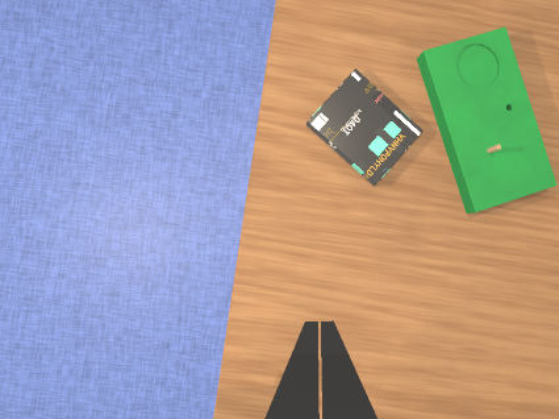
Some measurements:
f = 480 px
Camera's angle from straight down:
4 deg
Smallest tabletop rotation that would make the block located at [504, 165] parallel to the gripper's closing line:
73 deg
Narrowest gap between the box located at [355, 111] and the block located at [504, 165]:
0.8 inches
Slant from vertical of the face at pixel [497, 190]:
90 deg
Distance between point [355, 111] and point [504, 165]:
6.3 inches
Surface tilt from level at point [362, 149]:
0 deg
